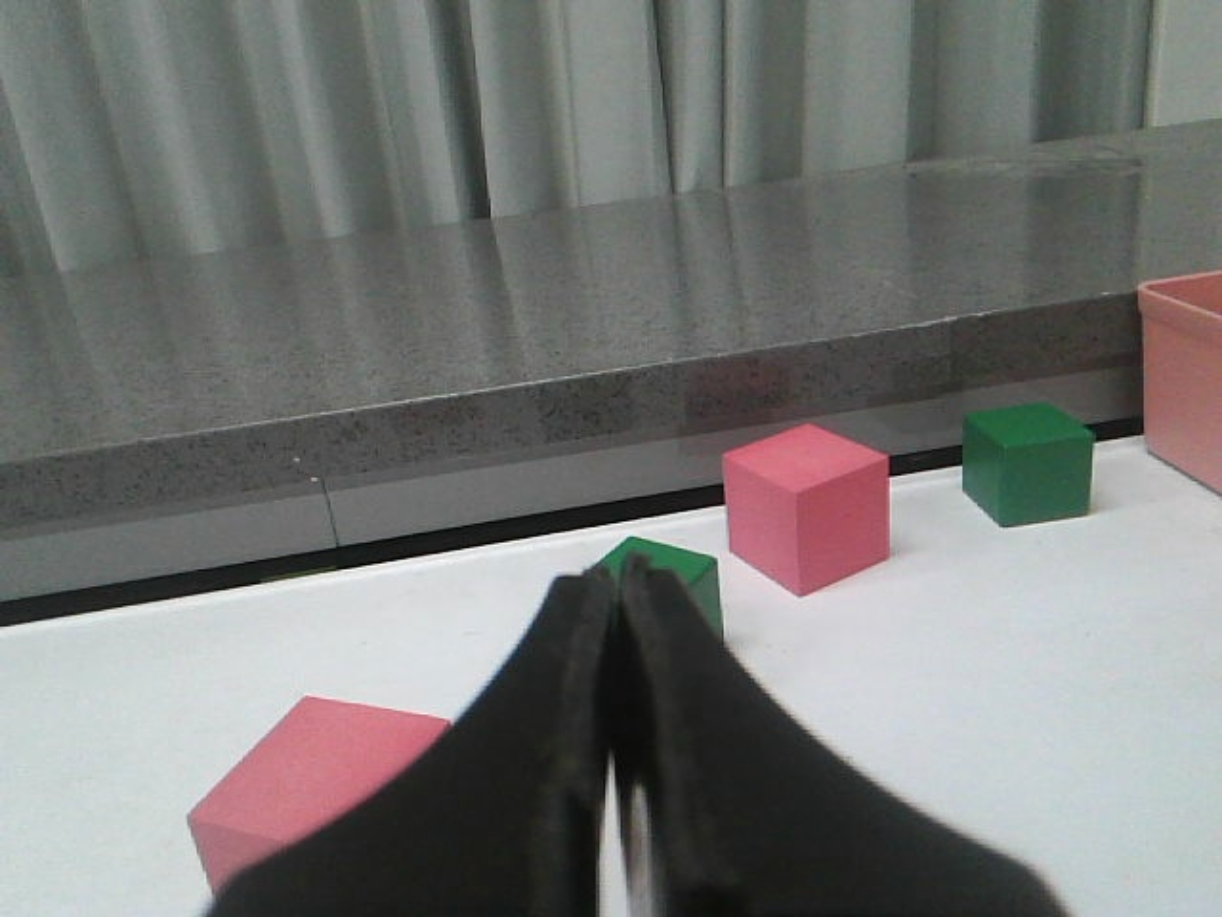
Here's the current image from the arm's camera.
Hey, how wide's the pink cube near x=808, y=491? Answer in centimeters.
8.2
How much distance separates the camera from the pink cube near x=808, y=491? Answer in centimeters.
45.1
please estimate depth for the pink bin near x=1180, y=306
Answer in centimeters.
50.2
